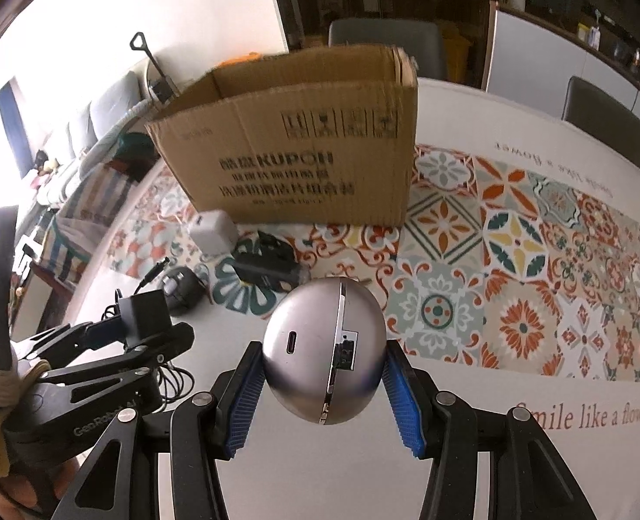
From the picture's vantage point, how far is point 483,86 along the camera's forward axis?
77.8 centimetres

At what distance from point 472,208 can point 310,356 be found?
27.1cm

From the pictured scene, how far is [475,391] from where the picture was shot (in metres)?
0.177

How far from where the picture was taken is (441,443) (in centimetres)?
5.8

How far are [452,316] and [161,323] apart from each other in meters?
0.234

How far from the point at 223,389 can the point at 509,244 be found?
29.7cm

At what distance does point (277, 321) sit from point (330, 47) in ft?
0.970

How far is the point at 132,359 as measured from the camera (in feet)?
0.346

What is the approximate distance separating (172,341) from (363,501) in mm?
186

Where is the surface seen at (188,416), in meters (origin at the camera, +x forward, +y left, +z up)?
(0.063, 0.039, -0.045)

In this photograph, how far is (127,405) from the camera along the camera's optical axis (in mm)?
83

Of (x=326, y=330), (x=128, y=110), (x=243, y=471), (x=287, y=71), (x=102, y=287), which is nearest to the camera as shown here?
(x=326, y=330)

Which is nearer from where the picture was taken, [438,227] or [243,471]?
[243,471]

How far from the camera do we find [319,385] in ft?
0.308

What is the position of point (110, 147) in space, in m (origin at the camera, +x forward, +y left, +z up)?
(1.255, 1.368, 0.771)

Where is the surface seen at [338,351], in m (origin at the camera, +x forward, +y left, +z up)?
(0.097, -0.007, -0.034)

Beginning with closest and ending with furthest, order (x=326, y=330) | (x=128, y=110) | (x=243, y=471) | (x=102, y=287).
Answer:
(x=326, y=330) < (x=243, y=471) < (x=102, y=287) < (x=128, y=110)

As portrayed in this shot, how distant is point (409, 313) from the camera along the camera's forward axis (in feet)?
0.734

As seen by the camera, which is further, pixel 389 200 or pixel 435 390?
pixel 389 200

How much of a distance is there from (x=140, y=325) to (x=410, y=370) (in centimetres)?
16.5

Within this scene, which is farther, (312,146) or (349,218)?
(349,218)

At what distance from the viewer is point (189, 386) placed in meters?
0.216

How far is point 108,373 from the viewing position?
9.2cm
